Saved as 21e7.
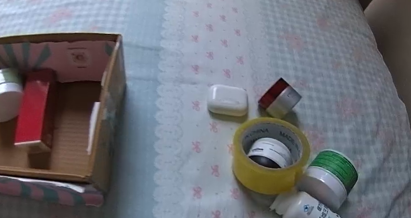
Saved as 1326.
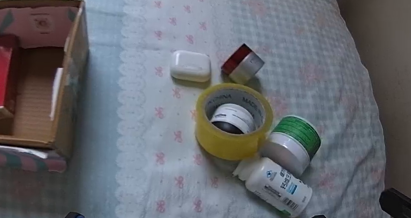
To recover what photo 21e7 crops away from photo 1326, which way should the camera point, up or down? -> down
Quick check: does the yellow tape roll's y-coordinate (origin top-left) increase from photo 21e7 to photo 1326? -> no
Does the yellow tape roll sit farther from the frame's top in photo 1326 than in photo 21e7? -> no
